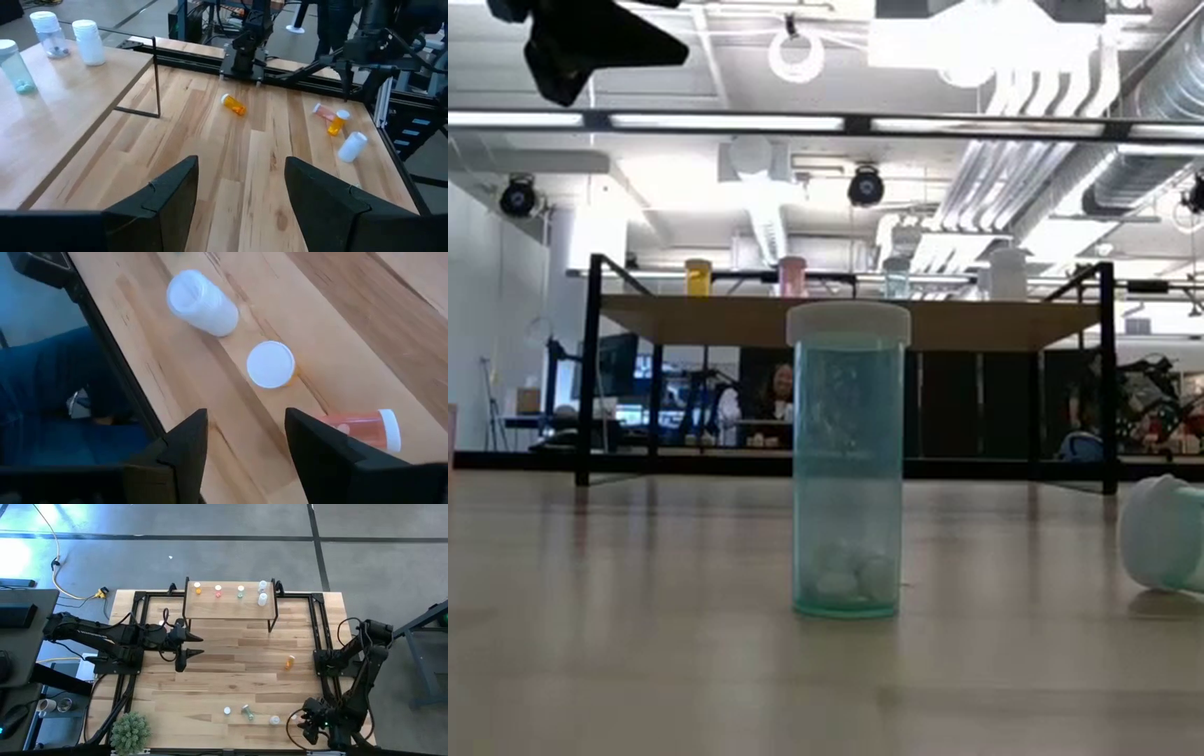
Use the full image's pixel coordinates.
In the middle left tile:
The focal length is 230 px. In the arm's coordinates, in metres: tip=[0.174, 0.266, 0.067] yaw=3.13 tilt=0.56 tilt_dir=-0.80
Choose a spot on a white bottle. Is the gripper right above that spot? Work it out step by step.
White bottle: at (203, 304)
Where the gripper would land: (282, 404)
Gap right in the picture ~ -0.038 m
Gap up in the picture ~ 0.067 m
Picture right, in the arm's axes = (cos(yaw), sin(yaw)) = (cos(3.13), sin(3.13)) = (-1.000, 0.012)
Picture up, in the arm's axes = (-sin(yaw), cos(yaw)) = (-0.012, -1.000)
Move = gap right * picture right + gap up * picture up = -0.038 * (-1.000, 0.012) + 0.067 * (-0.012, -1.000) = (0.037, -0.067) m
New position = tip + move = (0.174, 0.266) + (0.037, -0.067) = (0.211, 0.199) m
Distance to move = sqrt(0.037**2 + (-0.067)**2) = 0.077 m
Lined up (within 0.02 m)? 0.077 >= 0.02, so no
